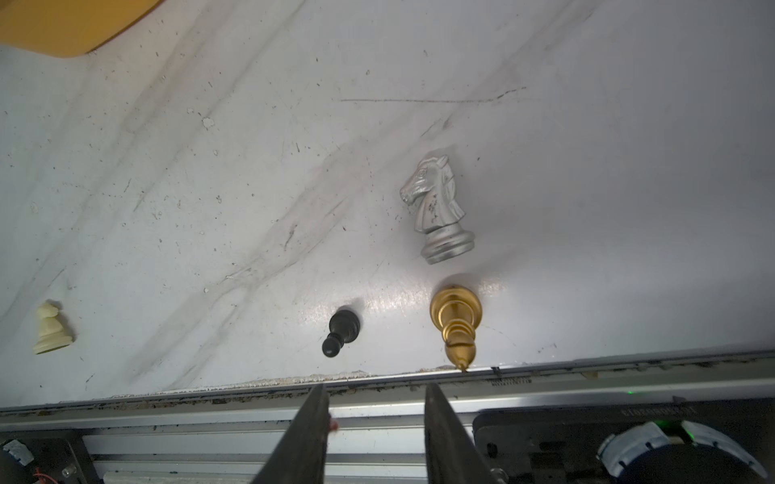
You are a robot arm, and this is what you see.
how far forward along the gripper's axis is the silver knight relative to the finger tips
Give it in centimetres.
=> roughly 8.1 centimetres
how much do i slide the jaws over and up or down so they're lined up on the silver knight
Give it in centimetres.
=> right: 3.3 centimetres, then up: 3.5 centimetres
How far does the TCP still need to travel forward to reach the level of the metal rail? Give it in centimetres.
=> roughly 9.5 centimetres
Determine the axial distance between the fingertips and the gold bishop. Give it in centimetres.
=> roughly 4.1 centimetres
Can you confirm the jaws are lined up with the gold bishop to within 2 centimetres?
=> no
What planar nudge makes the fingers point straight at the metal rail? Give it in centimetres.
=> left: 19.6 centimetres, then down: 16.0 centimetres
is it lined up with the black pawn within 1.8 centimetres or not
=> no
